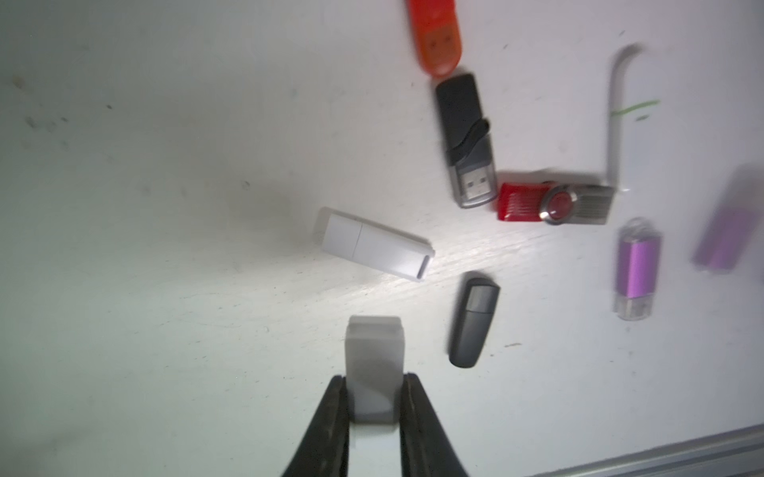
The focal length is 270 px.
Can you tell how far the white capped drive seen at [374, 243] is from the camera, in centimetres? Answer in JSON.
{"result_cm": 13.3}
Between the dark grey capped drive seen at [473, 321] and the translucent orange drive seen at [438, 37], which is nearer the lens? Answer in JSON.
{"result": "translucent orange drive"}
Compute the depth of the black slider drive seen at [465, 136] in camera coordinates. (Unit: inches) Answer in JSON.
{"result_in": 4.7}
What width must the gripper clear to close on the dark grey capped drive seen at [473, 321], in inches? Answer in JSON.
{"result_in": 0.7}
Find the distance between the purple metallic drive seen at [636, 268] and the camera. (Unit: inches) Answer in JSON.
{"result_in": 5.6}
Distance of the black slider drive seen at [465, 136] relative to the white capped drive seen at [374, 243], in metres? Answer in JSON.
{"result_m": 0.062}
